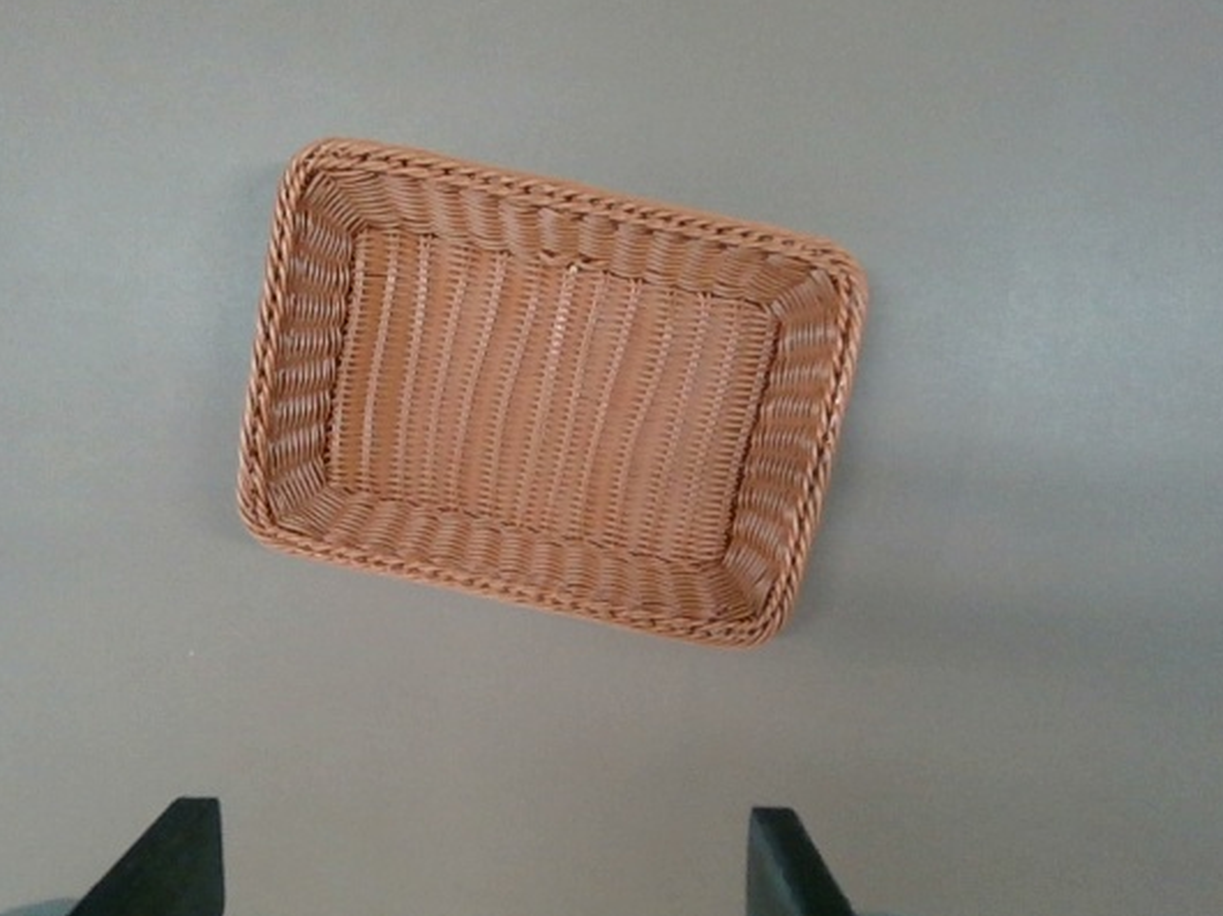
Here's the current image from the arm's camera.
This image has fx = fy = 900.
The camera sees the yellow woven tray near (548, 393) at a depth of 58.1 cm.
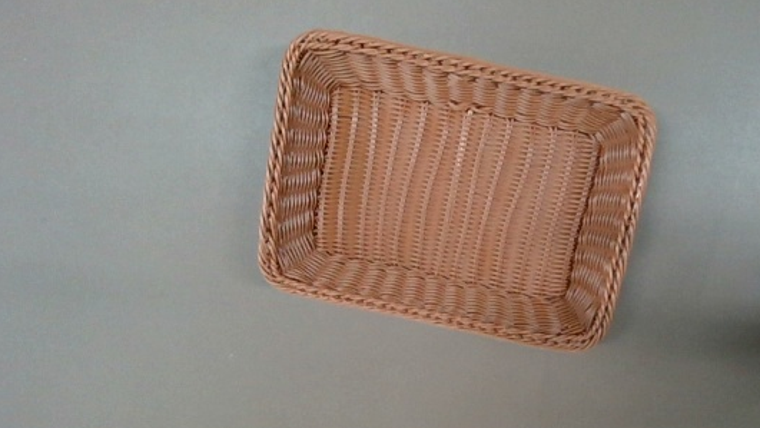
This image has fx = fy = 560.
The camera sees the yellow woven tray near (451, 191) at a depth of 57.1 cm.
